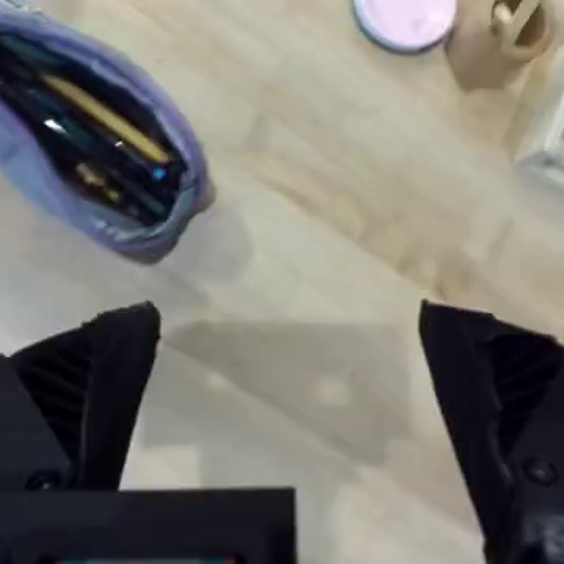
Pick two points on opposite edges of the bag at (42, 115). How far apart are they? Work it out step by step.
Real span ≈ 8.6 cm
Edges: (2, 169), (98, 41)
Apparent span = √((98 - 2)² + (169 - 41)²) = 160 px
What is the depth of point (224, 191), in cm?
41.5
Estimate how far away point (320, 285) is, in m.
0.422
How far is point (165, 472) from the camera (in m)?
0.391
